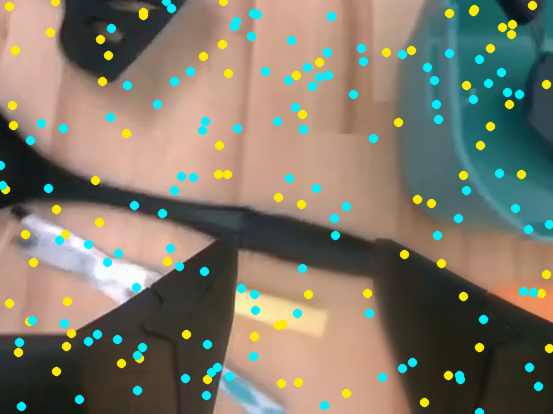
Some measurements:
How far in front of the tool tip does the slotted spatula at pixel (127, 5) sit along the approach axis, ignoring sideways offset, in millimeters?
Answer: approximately 227 mm
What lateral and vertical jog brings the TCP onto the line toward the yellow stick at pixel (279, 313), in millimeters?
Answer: left by 6 mm, down by 120 mm
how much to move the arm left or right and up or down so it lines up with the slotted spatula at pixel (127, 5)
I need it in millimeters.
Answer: left by 114 mm, up by 70 mm
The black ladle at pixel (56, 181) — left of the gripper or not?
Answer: yes
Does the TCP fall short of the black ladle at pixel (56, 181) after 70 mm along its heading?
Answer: yes
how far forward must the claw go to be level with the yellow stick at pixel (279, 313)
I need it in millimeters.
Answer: approximately 132 mm
